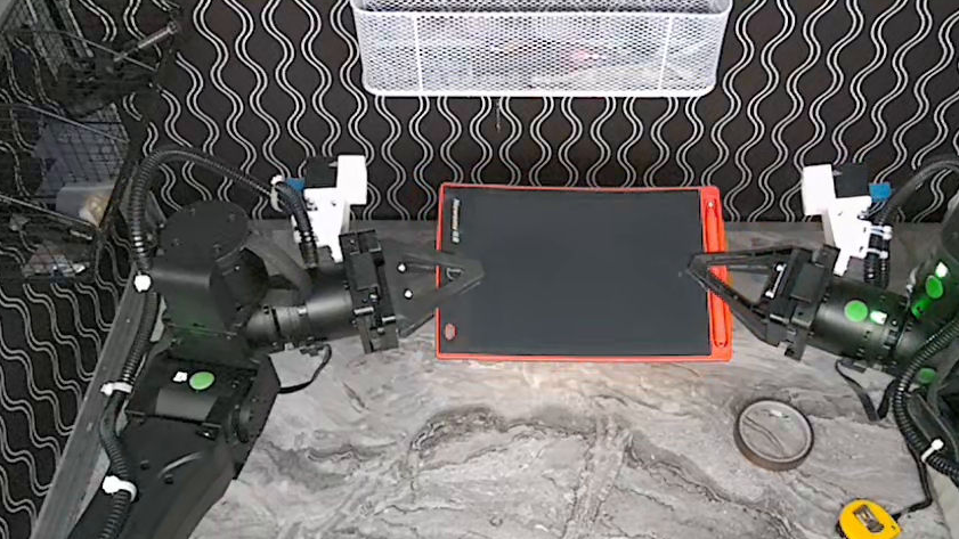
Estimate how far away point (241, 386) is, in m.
0.558
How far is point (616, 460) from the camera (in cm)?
99.3
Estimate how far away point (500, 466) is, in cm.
98.7
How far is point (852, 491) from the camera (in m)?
0.969
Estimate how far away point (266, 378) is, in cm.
58.2
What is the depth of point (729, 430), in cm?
101.7
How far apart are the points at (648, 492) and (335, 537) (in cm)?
35.2
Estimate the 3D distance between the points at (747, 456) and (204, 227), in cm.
69.0
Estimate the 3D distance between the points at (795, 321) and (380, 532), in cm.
54.3
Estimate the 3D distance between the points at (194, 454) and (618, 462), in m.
0.575
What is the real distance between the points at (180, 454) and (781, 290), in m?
0.420
